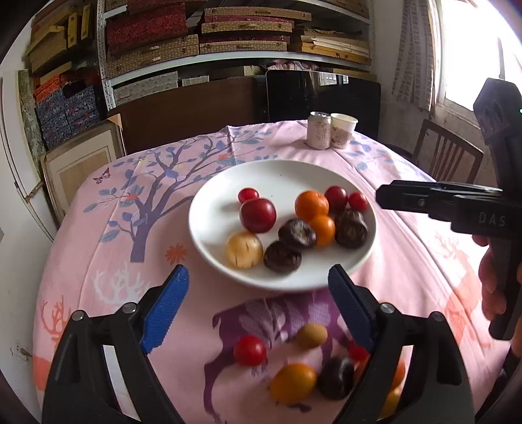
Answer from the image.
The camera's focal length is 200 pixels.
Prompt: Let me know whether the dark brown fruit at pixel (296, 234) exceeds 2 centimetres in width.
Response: Yes

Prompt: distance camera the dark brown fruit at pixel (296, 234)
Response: 20.2 centimetres, roughly.

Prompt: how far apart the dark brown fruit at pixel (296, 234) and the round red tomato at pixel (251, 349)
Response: I get 12.0 centimetres.

